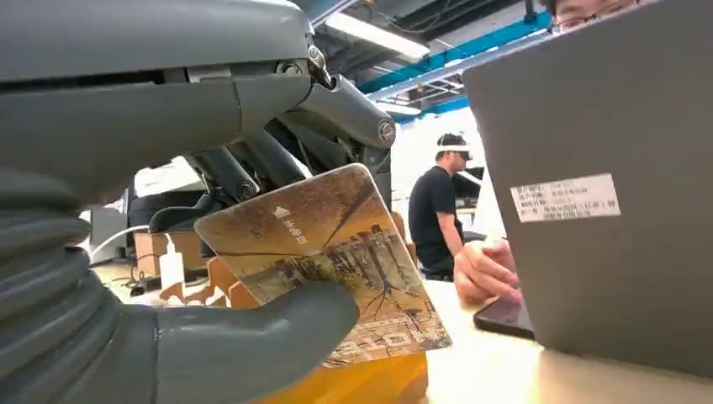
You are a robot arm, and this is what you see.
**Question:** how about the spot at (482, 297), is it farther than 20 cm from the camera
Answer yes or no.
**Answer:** Yes.

